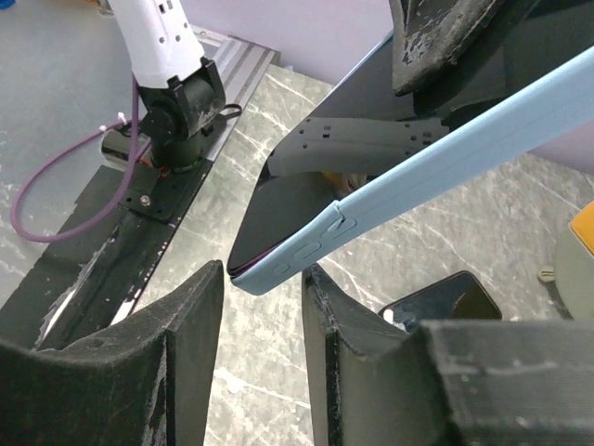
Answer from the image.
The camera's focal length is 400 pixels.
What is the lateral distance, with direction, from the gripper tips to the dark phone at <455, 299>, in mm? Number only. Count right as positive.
221
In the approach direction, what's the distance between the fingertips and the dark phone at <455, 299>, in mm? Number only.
162
